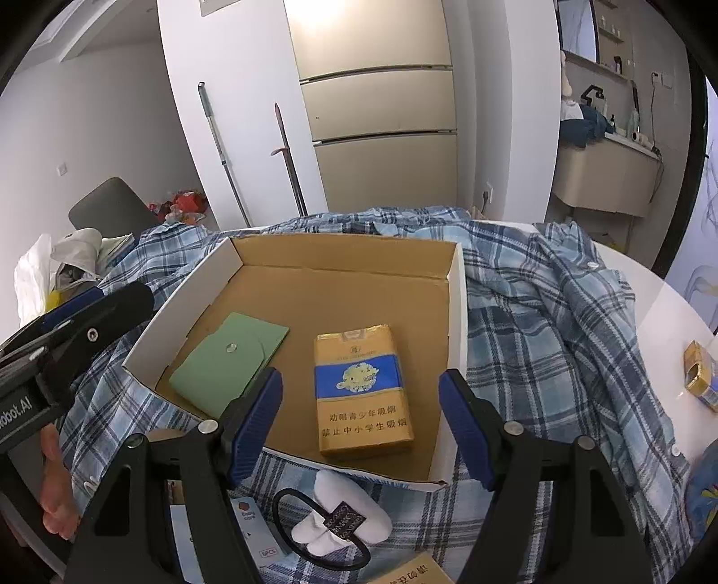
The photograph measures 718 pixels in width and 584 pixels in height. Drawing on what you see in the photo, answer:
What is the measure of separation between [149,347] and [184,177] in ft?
11.307

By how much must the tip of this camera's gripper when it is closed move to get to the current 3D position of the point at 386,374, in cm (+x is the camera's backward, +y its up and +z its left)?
(-3.2, -0.8, -1.6)

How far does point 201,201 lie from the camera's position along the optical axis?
2.550 meters

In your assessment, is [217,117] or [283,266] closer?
[283,266]

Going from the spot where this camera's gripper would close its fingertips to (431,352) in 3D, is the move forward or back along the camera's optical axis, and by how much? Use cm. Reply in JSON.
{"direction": "forward", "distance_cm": 6.1}

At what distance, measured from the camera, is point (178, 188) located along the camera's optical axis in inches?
101.39

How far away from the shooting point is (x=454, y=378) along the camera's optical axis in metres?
0.099

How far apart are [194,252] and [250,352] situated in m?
0.243

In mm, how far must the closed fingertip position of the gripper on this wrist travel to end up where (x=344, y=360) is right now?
46

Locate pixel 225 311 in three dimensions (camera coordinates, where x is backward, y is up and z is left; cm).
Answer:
(-24.8, -1.1, 12.9)

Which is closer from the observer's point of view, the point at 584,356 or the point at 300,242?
the point at 584,356

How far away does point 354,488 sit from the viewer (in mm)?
107

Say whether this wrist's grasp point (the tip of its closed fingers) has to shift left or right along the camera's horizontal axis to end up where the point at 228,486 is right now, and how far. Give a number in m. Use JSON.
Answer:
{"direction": "left", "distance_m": 0.035}

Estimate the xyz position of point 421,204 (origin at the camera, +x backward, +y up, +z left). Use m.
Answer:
(-1.024, 0.377, -0.249)

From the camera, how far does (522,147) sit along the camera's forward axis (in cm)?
85.1

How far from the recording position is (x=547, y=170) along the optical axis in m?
0.893

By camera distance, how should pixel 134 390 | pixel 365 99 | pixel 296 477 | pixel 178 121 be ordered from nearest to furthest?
1. pixel 296 477
2. pixel 134 390
3. pixel 365 99
4. pixel 178 121

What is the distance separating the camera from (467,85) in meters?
1.014

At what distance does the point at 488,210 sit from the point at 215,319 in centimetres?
140.7

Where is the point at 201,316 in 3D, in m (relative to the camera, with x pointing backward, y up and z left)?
(-0.247, -0.017, 0.158)

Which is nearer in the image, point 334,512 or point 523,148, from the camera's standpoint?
point 334,512

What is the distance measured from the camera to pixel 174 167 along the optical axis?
7.957 ft

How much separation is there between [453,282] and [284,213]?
162.9cm

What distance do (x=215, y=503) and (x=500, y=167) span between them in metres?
1.348

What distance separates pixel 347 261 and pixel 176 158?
11.310ft

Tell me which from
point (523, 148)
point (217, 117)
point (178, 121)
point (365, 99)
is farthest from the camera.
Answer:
point (178, 121)

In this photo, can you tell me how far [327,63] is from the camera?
66.2 centimetres
